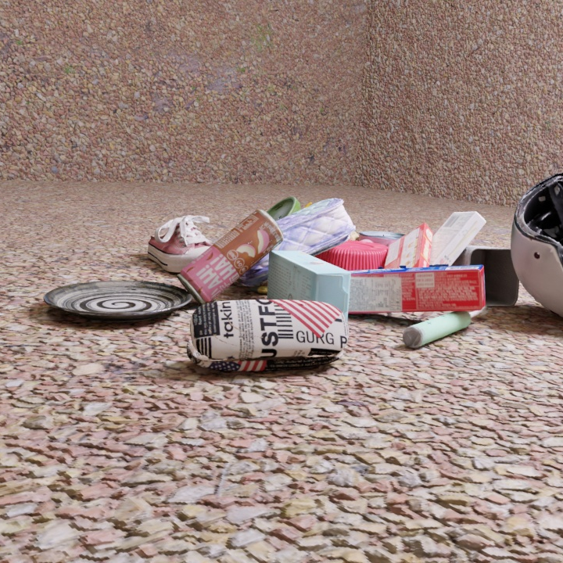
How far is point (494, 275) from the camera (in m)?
1.097
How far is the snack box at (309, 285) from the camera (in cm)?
95.6
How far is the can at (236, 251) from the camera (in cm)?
97.7
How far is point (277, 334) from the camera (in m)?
0.698
